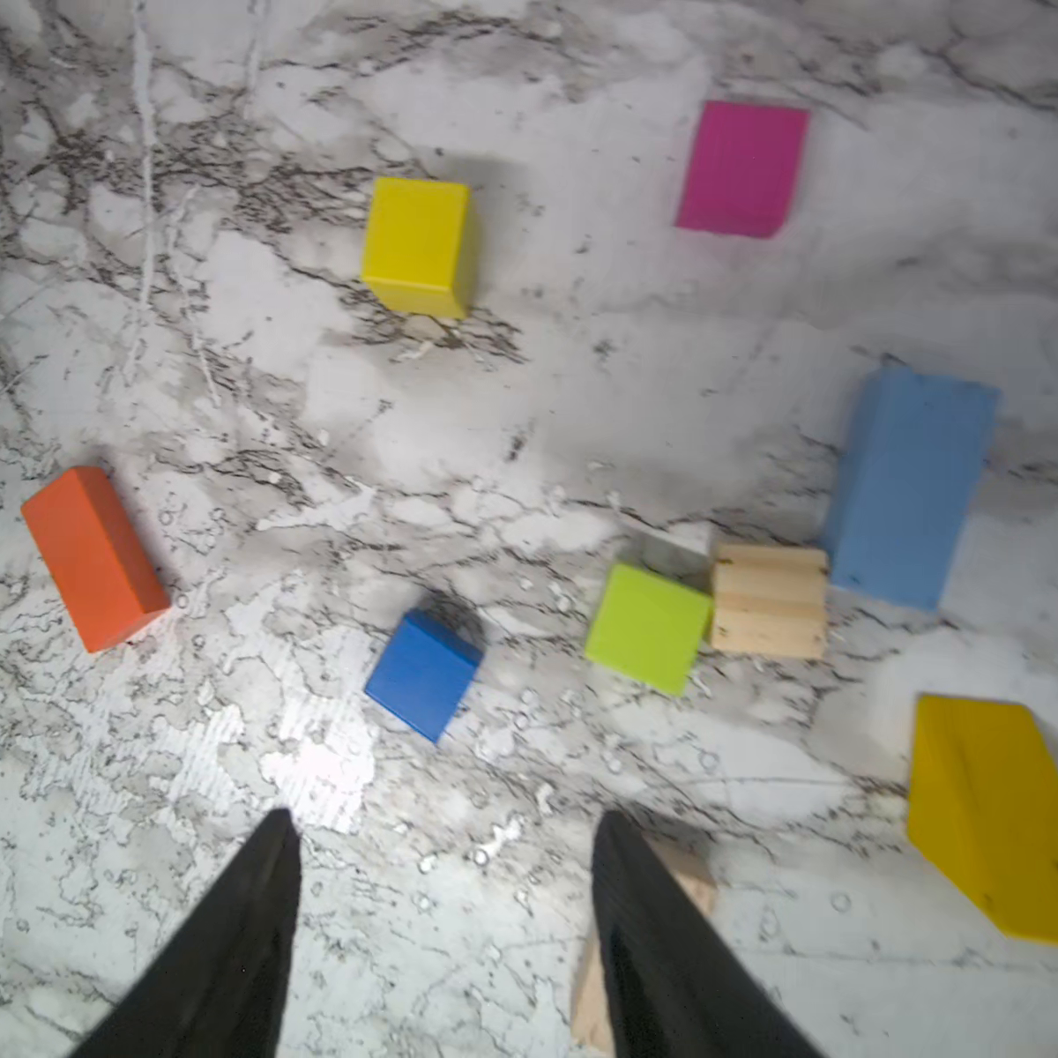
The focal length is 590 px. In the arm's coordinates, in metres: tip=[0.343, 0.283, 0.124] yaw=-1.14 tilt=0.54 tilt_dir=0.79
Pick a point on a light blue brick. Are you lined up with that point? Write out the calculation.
Light blue brick: at (909, 490)
Where the gripper would land: (508, 679)
Error right in the picture ≈ 0.114 m
Error up in the picture ≈ 0.057 m
Picture right, in the arm's axes = (cos(yaw), sin(yaw)) = (cos(-1.14), sin(-1.14)) = (0.418, -0.909)
Picture up, in the arm's axes = (-sin(yaw), cos(yaw)) = (0.909, 0.418)
Move = error right × picture right + error up × picture up = 0.114 × (0.418, -0.909) + 0.057 × (0.909, 0.418) = (0.099, -0.080) m
Target = tip + move = (0.343, 0.283) + (0.099, -0.080) = (0.442, 0.203) m
Distance to move = √(0.099² + (-0.080)²) = 0.127 m
Lined up (within 0.02 m)? 0.127 ≥ 0.02, so no
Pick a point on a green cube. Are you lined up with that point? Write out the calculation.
Green cube: at (649, 627)
Where the gripper would land: (508, 679)
Error right in the picture ≈ 0.044 m
Error up in the picture ≈ 0.019 m
Picture right, in the arm's axes = (cos(yaw), sin(yaw)) = (cos(-1.14), sin(-1.14)) = (0.418, -0.909)
Picture up, in the arm's axes = (-sin(yaw), cos(yaw)) = (0.909, 0.418)
Move = error right × picture right + error up × picture up = 0.044 × (0.418, -0.909) + 0.019 × (0.909, 0.418) = (0.036, -0.032) m
Target = tip + move = (0.343, 0.283) + (0.036, -0.032) = (0.379, 0.251) m
Distance to move = √(0.036² + (-0.032)²) = 0.048 m
Lined up (within 0.02 m)? 0.048 ≥ 0.02, so no
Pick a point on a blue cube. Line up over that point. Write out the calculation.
Blue cube: at (421, 673)
Where the gripper would land: (508, 679)
Error right in the picture ≈ -0.027 m
Error up in the picture ≈ 0.004 m
Picture right, in the arm's axes = (cos(yaw), sin(yaw)) = (cos(-1.14), sin(-1.14)) = (0.418, -0.909)
Picture up, in the arm's axes = (-sin(yaw), cos(yaw)) = (0.909, 0.418)
Move = error right × picture right + error up × picture up = -0.027 × (0.418, -0.909) + 0.004 × (0.909, 0.418) = (-0.008, 0.026) m
Target = tip + move = (0.343, 0.283) + (-0.008, 0.026) = (0.335, 0.309) m
Distance to move = √((-0.008)² + 0.026²) = 0.027 m
Already lined up (within 0.02 m)? 0.027 ≥ 0.02, so no
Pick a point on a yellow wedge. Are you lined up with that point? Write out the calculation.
Yellow wedge: at (1008, 825)
Where the gripper would land: (508, 679)
Error right in the picture ≈ 0.131 m
Error up in the picture ≈ -0.025 m
Picture right, in the arm's axes = (cos(yaw), sin(yaw)) = (cos(-1.14), sin(-1.14)) = (0.418, -0.909)
Picture up, in the arm's axes = (-sin(yaw), cos(yaw)) = (0.909, 0.418)
Move = error right × picture right + error up × picture up = 0.131 × (0.418, -0.909) + (-0.025) × (0.909, 0.418) = (0.032, -0.130) m
Target = tip + move = (0.343, 0.283) + (0.032, -0.130) = (0.375, 0.153) m
Distance to move = √(0.032² + (-0.130)²) = 0.134 m
Lined up (within 0.02 m)? 0.134 ≥ 0.02, so no
